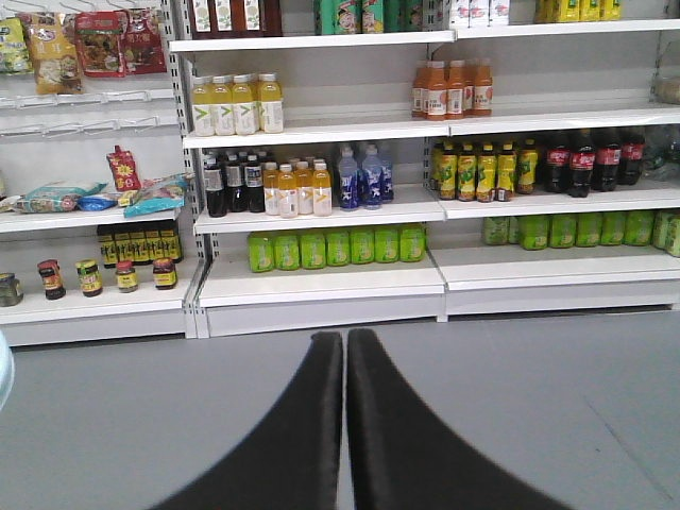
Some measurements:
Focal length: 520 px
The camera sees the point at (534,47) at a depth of 198 centimeters.
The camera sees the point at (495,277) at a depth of 191 centimeters.
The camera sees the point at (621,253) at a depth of 206 centimeters.
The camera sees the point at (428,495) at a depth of 7 centimeters.
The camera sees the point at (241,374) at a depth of 171 centimeters.
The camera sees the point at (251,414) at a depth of 152 centimeters.
